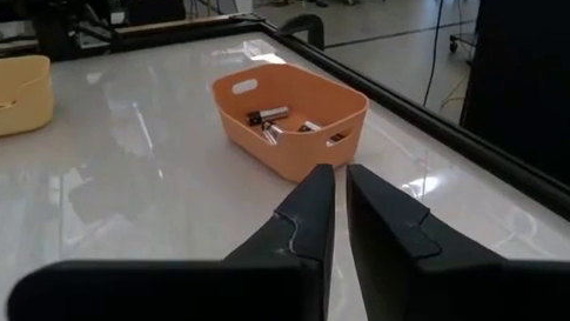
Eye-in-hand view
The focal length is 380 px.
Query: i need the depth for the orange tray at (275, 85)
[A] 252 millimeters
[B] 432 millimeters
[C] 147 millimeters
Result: B
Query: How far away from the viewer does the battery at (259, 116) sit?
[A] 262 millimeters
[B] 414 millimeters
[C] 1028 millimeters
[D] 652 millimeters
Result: B
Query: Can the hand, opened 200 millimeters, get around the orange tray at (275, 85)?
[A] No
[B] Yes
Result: B
